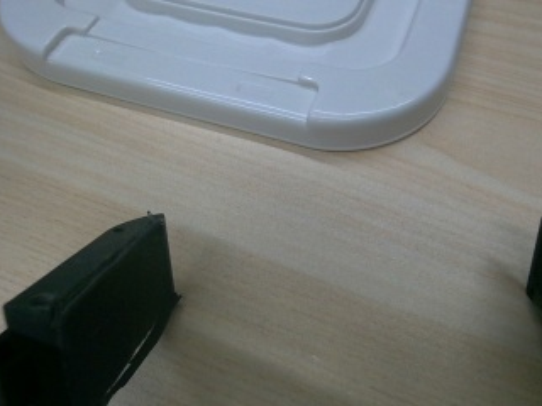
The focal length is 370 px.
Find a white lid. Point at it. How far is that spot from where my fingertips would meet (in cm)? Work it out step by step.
Where the fingertips would meet: at (345, 224), depth: about 11.2 cm
White lid: at (320, 73), depth: about 11.6 cm
Ahead = object depth - fingertip depth = 11.6 - 11.2 = 0.4 cm
Right of the fingertips: about -0.7 cm
Down from the fingertips: about -4.7 cm
Total distance = sqrt(ahead^2 + right^2 + down^2) = sqrt(0.4^2 + (-0.7)^2 + (-4.7)^2) = 4.8 cm
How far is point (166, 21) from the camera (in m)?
0.137
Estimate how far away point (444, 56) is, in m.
0.120
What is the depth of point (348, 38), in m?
0.132
